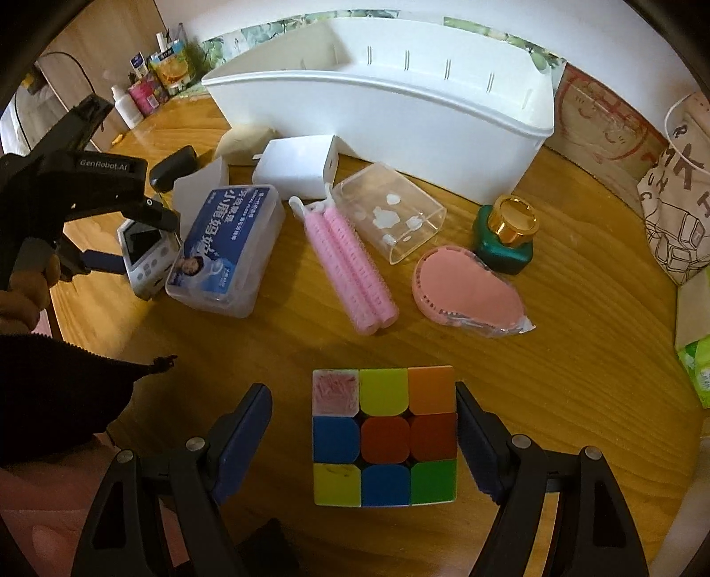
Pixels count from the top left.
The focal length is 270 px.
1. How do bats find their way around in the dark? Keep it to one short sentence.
Many bats use echolocation, making calls and listening for the echoes.
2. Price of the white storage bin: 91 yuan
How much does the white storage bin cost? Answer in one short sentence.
The white storage bin costs 91 yuan.
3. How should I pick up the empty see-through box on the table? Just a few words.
Gently by its sides, without squeezing.
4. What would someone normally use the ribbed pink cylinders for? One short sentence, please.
They look like hair rollers, which are normally used to curl hair.
5. So how far away from us is the surface at <357, 282> in this picture, in cm? Leave out the unit.
15.0
6. I need to know if the surface at <272, 207> is closer than 8.3 cm to the camera.
Nope
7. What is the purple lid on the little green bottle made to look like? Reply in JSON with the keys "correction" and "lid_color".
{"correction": "The lid on the green bottle is not purple; it is shiny gold.", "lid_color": "gold"}
8. I'd like to know which is nearer the camera: the surface at <463, 301> or the cube at <384, 437>.
cube at <384, 437>
9. Distance from the cube at <384, 437> to the surface at <371, 341>, in cm? Leave out the unit.
7.4
